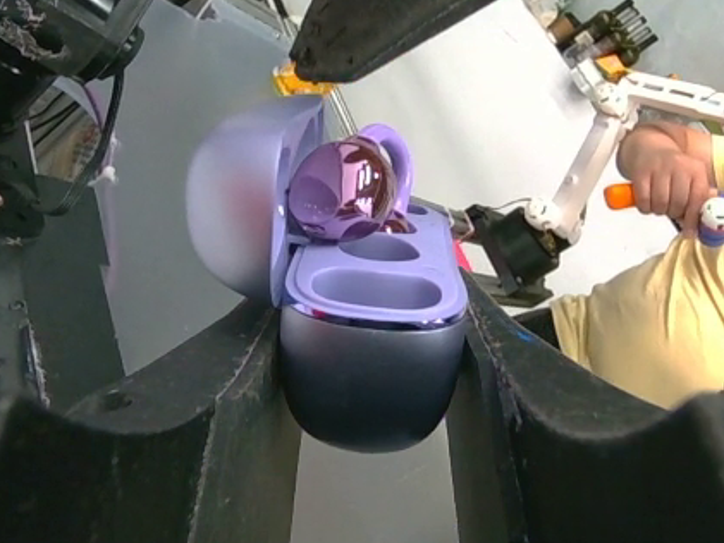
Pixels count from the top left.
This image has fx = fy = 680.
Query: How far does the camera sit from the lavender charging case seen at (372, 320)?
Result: Roughly 8.8 centimeters.
